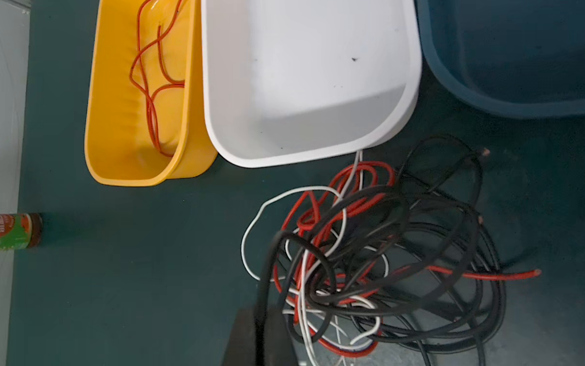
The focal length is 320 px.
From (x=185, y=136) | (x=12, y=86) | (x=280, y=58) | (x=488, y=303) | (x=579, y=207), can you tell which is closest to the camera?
(x=579, y=207)

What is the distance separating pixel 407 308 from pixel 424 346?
30 mm

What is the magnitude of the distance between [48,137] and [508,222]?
641 mm

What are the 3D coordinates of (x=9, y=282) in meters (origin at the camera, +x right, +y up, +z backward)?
(-0.523, -0.171, -0.575)

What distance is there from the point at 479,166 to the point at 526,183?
26 millimetres

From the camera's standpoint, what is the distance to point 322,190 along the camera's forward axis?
27.7cm

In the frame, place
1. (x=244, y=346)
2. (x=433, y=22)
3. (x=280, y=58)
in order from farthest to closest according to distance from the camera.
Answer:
(x=280, y=58) > (x=433, y=22) > (x=244, y=346)

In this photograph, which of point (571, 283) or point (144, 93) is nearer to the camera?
point (571, 283)

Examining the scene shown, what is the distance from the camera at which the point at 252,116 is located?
29.1 cm

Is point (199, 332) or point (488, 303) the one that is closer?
point (488, 303)

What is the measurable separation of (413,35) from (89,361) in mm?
504

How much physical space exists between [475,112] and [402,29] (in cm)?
7.7

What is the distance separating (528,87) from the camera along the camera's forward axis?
0.696 ft

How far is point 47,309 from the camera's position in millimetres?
487

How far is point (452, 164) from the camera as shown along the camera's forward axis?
234mm

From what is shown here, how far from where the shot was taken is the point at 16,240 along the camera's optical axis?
18.69 inches

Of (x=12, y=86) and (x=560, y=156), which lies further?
(x=12, y=86)

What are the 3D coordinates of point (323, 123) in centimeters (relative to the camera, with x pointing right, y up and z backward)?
(2.5, 4.9, -27.5)

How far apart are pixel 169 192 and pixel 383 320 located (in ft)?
0.82

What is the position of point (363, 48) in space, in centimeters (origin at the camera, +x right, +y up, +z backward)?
(5.6, 10.4, -26.0)

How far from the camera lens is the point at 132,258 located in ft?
1.30

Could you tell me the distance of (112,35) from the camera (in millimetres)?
357

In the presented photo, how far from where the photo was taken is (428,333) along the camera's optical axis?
23.5cm
